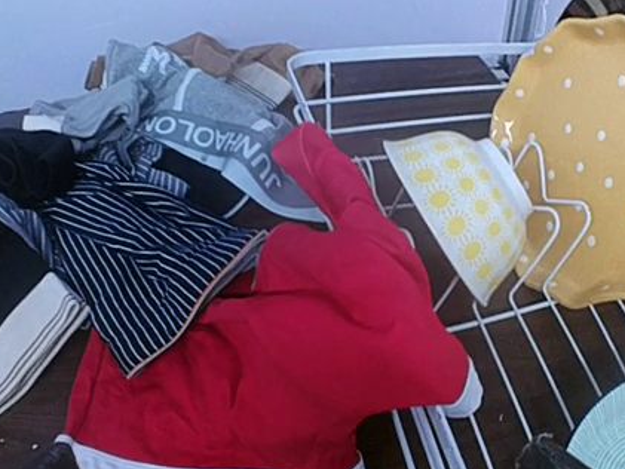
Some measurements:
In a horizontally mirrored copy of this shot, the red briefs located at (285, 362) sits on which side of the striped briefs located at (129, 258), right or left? Left.
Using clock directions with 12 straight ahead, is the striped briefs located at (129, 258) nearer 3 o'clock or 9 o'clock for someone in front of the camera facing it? 3 o'clock.
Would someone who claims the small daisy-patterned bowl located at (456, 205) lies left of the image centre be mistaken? Yes.
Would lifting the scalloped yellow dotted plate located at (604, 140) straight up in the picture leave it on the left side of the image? No.
